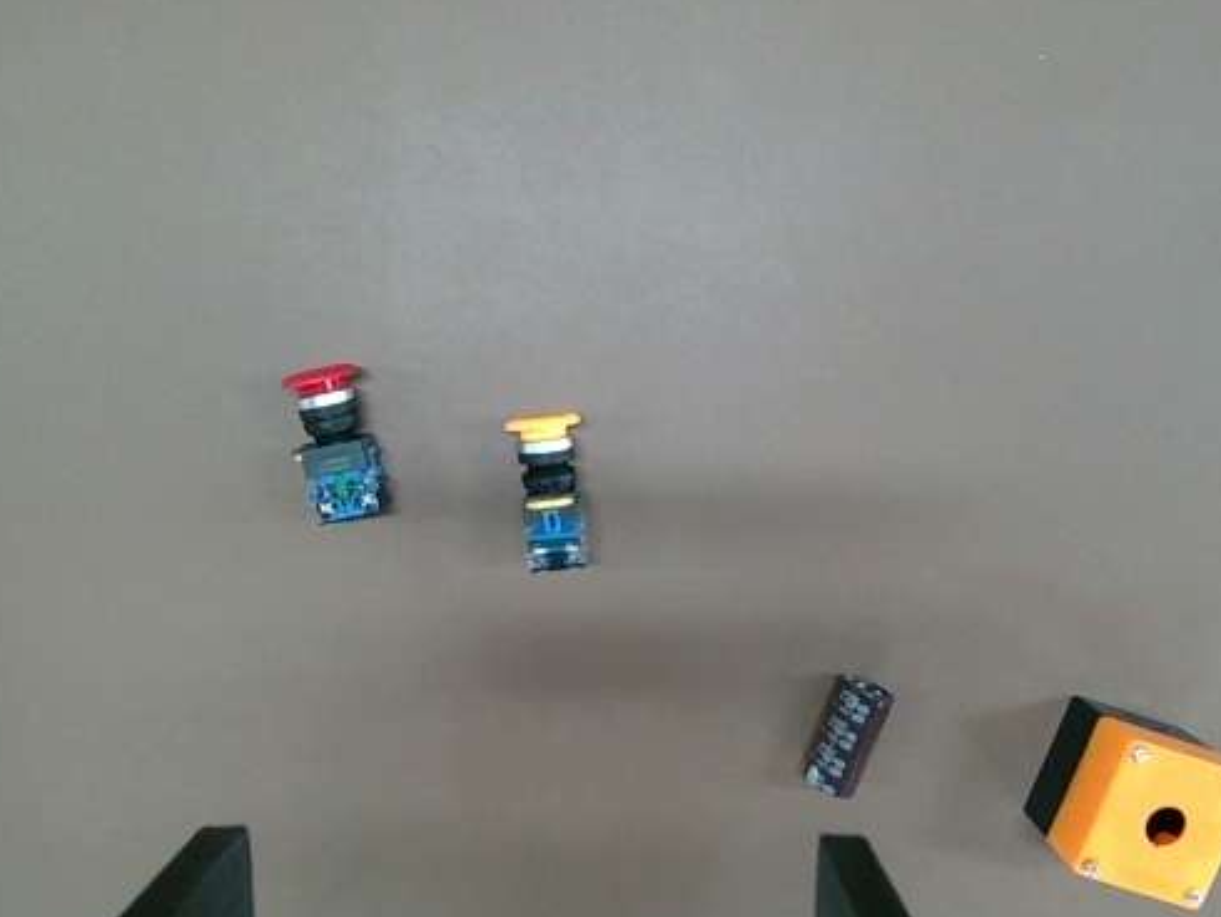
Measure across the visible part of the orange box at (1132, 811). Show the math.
True span ~ 8.8 cm
Edge pixels: (1101, 882), (1171, 728)
Span in the image = sqrt((1171 - 1101)**2 + (882 - 728)**2) = 169 px
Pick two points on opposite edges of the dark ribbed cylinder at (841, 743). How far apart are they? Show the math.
True span ~ 6.6 cm
Edge pixels: (822, 790), (869, 681)
Span in the image = sqrt((869 - 822)**2 + (790 - 681)**2) = 119 px
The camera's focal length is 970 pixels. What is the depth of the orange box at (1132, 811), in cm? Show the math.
Distance = focal length * true span / span in the image = 970 * 8.8 / 169 = 50.5 cm
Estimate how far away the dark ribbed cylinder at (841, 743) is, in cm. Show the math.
Distance = focal length * true span / span in the image = 970 * 6.6 / 119 = 53.8 cm
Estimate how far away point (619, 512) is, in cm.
52.3
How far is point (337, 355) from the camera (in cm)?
50.8
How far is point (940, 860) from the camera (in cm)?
56.1
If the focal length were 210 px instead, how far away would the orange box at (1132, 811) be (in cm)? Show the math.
Distance = focal length * true span / span in the image = 210 * 8.8 / 169 = 10.9 cm
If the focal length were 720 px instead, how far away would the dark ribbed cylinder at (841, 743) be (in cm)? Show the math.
Distance = focal length * true span / span in the image = 720 * 6.6 / 119 = 39.9 cm
